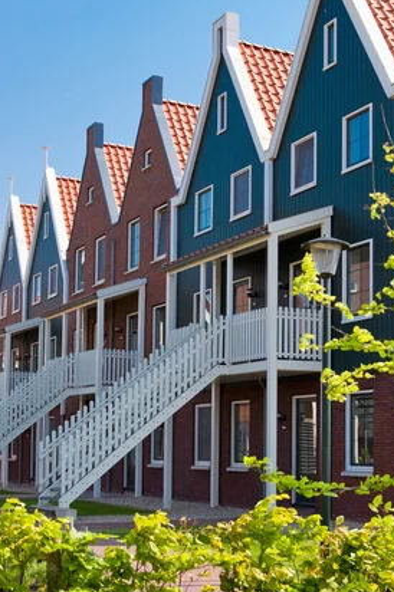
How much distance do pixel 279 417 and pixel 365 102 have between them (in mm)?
7691

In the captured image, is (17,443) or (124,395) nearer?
(124,395)

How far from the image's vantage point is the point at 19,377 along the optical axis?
3658 cm

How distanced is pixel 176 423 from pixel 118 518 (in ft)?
24.5

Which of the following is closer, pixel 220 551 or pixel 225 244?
pixel 220 551

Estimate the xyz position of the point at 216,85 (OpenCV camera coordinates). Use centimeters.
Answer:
(54, -588, 2700)

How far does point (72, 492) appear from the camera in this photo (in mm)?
20309

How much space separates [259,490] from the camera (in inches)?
928

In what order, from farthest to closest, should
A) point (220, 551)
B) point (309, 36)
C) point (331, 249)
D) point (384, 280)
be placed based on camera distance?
point (309, 36), point (384, 280), point (331, 249), point (220, 551)

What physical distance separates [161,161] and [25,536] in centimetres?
2602

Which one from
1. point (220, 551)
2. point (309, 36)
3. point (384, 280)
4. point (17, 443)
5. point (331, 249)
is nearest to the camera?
point (220, 551)

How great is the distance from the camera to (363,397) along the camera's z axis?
2045cm

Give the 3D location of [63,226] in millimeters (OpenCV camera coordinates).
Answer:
(-5534, -2902, 40138)

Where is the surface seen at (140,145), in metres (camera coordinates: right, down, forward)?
(-1.90, -5.03, 32.31)

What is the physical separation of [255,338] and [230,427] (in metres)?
5.17

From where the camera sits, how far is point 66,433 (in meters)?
21.1

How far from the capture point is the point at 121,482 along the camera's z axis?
3187cm

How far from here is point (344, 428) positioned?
20.6 m

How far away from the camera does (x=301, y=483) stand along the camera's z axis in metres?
5.72

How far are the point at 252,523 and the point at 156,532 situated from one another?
20.5 inches

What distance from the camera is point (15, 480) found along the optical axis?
41.1 metres

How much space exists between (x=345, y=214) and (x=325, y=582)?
1627 centimetres

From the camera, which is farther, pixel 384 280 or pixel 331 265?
pixel 384 280
